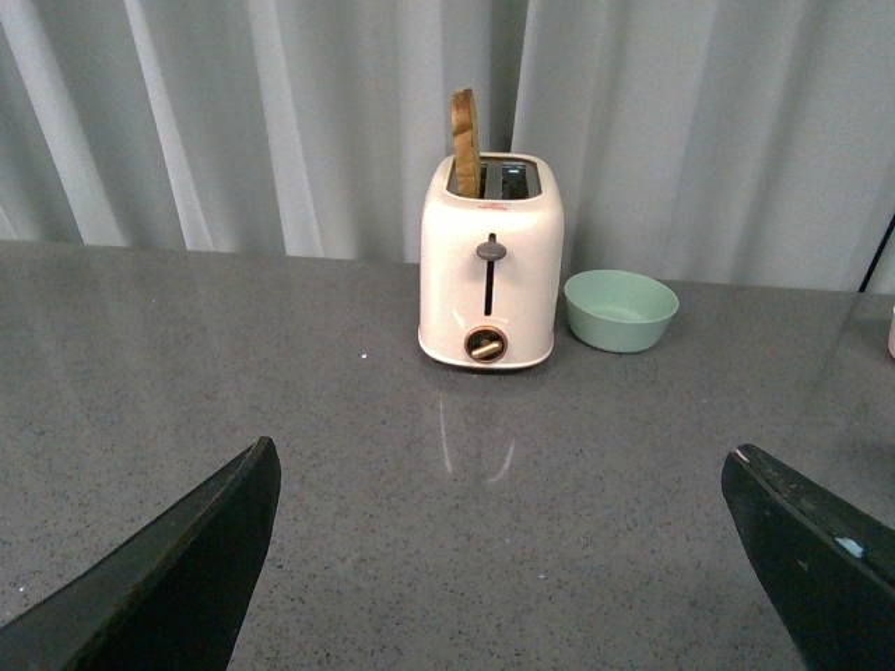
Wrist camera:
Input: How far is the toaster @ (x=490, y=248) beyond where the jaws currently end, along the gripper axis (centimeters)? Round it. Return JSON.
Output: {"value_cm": 35}
